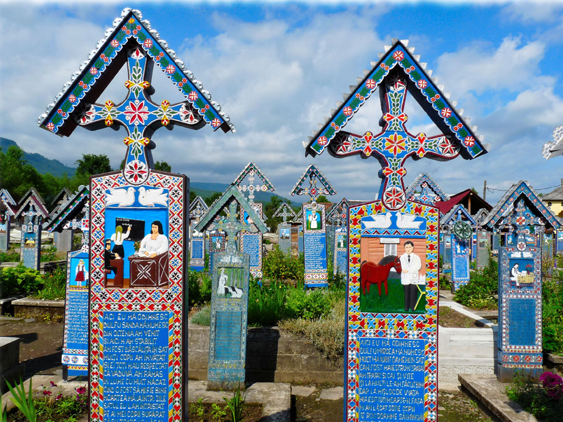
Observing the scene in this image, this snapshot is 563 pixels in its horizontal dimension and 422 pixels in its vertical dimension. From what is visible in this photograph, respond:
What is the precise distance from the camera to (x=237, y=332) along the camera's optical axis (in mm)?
5425

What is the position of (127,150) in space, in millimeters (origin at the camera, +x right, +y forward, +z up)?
(-1504, 3422, 588)

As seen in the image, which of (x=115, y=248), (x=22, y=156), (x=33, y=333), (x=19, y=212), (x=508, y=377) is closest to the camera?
(x=115, y=248)

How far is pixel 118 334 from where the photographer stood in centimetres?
338

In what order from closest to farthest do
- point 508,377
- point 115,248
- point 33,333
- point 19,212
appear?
point 115,248
point 508,377
point 33,333
point 19,212

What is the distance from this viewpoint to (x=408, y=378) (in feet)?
11.5

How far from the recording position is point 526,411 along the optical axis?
443cm

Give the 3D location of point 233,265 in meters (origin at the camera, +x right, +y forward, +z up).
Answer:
(-0.77, 5.52, -0.87)

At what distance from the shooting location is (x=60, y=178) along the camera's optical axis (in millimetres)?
56872

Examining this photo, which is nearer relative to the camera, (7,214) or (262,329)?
(262,329)

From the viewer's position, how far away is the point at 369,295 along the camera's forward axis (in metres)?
3.49

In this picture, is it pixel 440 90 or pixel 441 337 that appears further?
pixel 441 337

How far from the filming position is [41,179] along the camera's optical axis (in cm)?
4663

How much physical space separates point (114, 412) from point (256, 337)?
2978 mm

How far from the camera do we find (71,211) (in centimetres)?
578

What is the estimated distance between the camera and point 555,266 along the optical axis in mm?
12352

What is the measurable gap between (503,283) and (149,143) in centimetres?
588

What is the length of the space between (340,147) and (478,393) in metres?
4.36

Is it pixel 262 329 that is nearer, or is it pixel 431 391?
pixel 431 391

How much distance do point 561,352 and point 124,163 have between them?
297 inches

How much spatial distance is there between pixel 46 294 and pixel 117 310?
27.6 ft

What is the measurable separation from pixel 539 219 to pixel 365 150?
14.3 feet

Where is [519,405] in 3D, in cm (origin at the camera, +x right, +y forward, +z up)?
(318, 462, -260)
